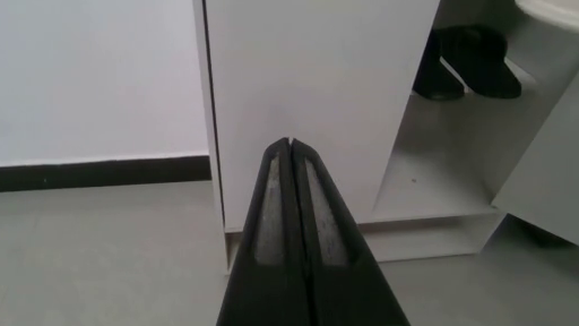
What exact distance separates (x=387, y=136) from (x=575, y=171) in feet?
0.999

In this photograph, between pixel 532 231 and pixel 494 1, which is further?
pixel 532 231

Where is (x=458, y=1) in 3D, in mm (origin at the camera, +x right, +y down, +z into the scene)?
(307, -295, 703)

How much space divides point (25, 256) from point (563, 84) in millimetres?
985

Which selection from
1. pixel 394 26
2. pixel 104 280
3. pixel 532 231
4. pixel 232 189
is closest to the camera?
pixel 394 26

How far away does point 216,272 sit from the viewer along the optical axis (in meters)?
0.714

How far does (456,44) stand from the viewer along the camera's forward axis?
651 millimetres

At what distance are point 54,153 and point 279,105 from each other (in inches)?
24.16

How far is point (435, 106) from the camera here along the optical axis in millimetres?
863

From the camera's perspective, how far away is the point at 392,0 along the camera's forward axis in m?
0.386

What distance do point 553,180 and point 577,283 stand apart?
1.022ft

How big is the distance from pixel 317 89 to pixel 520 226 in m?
0.683

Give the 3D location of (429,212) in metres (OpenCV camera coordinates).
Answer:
(0.246, 0.088, 0.677)

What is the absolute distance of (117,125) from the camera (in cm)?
75.9

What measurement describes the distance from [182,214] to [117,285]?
19.7 centimetres

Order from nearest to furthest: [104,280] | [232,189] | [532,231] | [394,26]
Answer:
[394,26] < [232,189] < [104,280] < [532,231]

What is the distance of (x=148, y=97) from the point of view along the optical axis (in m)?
0.728

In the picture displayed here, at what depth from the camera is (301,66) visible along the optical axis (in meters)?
0.413

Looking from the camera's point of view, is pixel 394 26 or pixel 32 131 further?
pixel 32 131

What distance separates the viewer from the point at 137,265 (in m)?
0.710

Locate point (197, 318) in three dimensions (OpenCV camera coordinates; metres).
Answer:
(-0.167, 0.280, 0.648)

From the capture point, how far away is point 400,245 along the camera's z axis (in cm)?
76.5

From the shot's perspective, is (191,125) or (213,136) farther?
(191,125)
